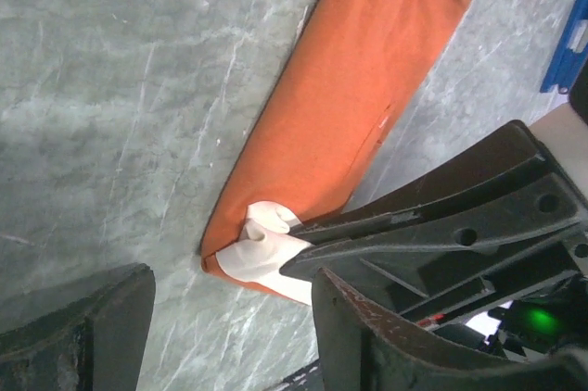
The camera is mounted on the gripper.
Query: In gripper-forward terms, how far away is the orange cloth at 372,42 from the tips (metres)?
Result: The orange cloth at 372,42 is 0.100 metres ahead.
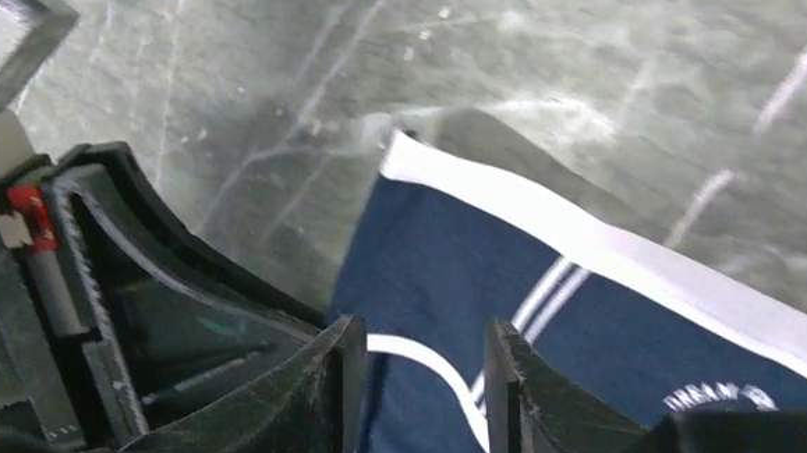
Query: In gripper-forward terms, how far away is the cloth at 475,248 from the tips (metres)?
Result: The cloth at 475,248 is 0.061 metres ahead.
